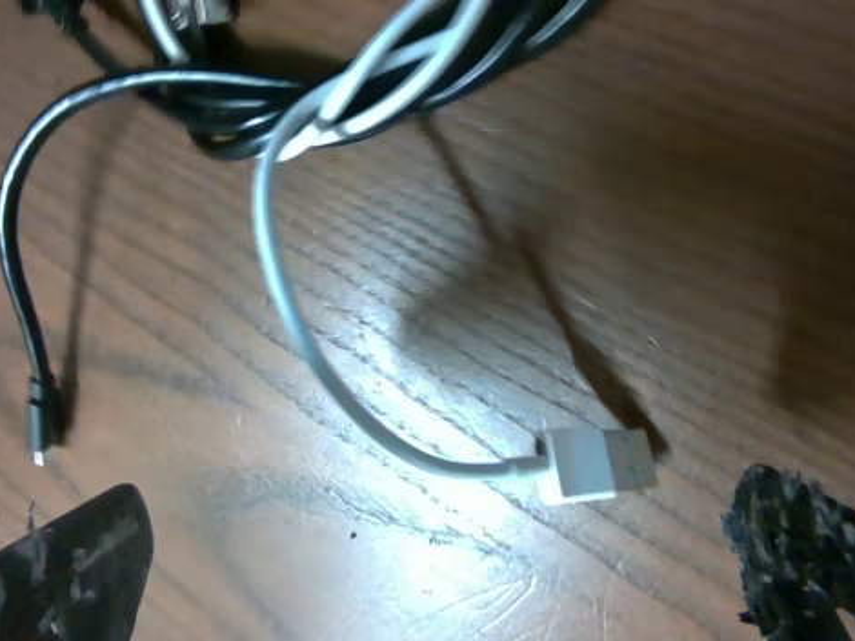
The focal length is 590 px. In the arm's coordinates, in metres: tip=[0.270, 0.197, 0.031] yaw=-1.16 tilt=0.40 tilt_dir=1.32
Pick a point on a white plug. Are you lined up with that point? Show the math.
White plug: pixel (601, 461)
Going straight down, the gripper lands at: (484, 445)
Offset right in the image ≈ 0.026 m
Offset up in the image ≈ 0.004 m
Image right, in the arm's axes = (cos(yaw), sin(yaw)) = (cos(-1.16), sin(-1.16)) = (0.399, -0.917)
Image up, in the arm's axes = (-sin(yaw), cos(yaw)) = (0.917, 0.399)
Move = offset right × image right + offset up × image up = 0.026 × (0.399, -0.917) + 0.004 × (0.917, 0.399) = (0.014, -0.022) m
Target = tip + move = (0.270, 0.197) + (0.014, -0.022) = (0.284, 0.175) m
Distance to move = √(0.014² + (-0.022)²) = 0.026 m
Lined up (within 0.02 m)? 0.026 ≥ 0.02, so no
